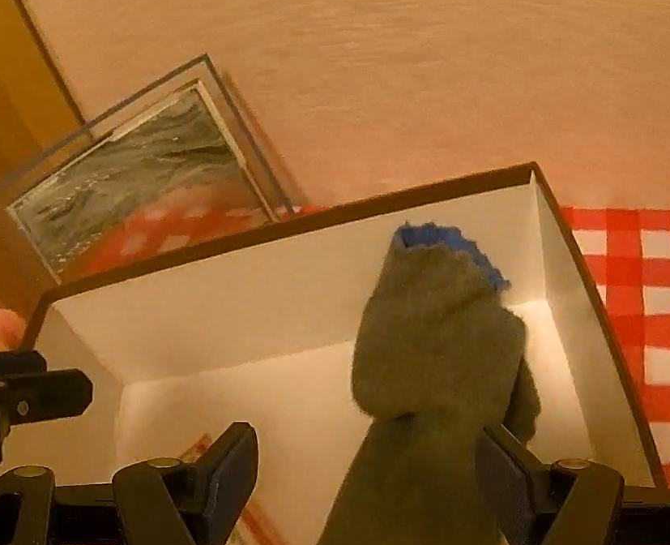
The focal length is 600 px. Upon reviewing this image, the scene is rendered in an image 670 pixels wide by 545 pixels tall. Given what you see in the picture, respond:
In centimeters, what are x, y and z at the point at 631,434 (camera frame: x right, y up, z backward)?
(12.1, -6.6, -22.0)

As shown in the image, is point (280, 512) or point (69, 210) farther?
point (69, 210)

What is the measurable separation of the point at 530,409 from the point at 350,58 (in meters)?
0.293

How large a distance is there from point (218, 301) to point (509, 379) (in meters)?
0.195

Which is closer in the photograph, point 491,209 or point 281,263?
point 491,209

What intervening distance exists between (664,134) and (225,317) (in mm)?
347

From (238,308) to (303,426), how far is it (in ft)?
0.295

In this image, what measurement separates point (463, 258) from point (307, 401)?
0.145 meters

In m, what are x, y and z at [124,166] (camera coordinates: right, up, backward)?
(-0.169, 0.085, -0.462)

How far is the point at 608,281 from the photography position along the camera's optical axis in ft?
1.314

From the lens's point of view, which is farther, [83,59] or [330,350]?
[83,59]

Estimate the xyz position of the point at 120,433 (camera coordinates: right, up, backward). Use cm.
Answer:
(-16.7, -12.3, -43.7)

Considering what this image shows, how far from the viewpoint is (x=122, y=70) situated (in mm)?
540

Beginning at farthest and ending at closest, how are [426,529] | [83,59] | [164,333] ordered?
[83,59]
[164,333]
[426,529]

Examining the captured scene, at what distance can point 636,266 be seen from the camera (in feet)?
1.315

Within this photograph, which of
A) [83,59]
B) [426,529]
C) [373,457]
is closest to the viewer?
[426,529]

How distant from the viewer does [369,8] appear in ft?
1.366

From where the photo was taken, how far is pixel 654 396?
0.327 metres

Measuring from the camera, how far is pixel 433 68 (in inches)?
17.13

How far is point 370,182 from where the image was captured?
539mm

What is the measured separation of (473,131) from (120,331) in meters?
0.309

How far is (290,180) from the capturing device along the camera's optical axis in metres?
0.563

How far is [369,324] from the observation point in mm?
375
